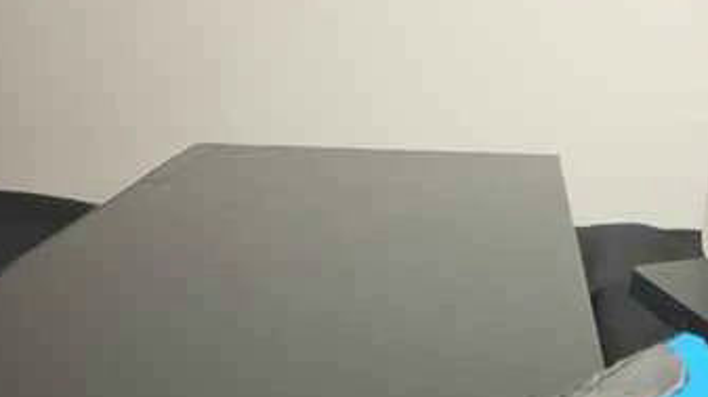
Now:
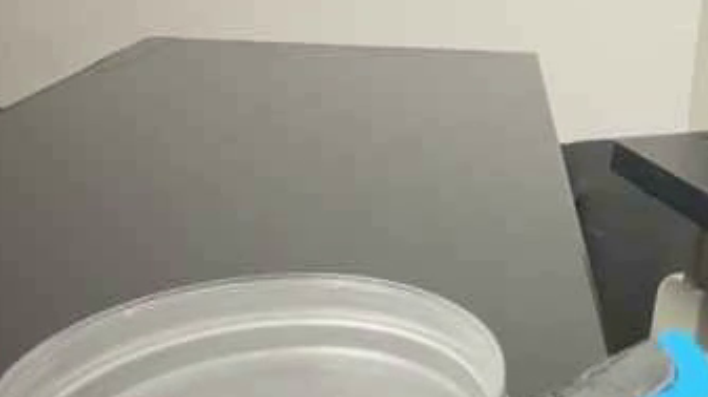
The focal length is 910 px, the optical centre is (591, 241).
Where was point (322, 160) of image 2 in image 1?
[362, 279]
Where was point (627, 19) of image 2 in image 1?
[644, 109]
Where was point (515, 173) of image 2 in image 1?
[540, 292]
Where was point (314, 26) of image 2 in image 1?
[345, 116]
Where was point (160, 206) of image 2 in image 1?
[216, 332]
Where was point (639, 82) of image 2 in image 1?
[656, 168]
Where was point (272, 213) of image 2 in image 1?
[318, 338]
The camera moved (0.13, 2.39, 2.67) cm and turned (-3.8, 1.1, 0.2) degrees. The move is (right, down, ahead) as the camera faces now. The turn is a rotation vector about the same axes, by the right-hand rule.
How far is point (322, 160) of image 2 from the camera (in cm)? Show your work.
Match in image 1: (362, 279)
Lens distortion: small
With the camera's turn undone = (362, 279) rotated by (3.8, -1.1, -0.2) degrees = (343, 219)
Shift in y = 219 - 160 = 59 px
Pixels from centre = 219 - 241 = -22 px
Depth = (focal length · move down - pixels from centre · move ahead) / shift = (910 · 2.39 - (-22) · 2.67) / 59 = (2174.9 - (-58.74)) / 59 = 2233.64 / 59 = 37.9 cm
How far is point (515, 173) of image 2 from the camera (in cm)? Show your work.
Match in image 1: (540, 292)
Lens distortion: small
With the camera's turn undone = (540, 292) rotated by (3.8, -1.1, -0.2) degrees = (523, 232)
Shift in y = 232 - 173 = 59 px
Pixels from centre = 232 - 241 = -9 px
Depth = (focal length · move down - pixels from centre · move ahead) / shift = (910 · 2.39 - (-9) · 2.67) / 59 = (2174.9 - (-24.03)) / 59 = 2198.93 / 59 = 37.3 cm
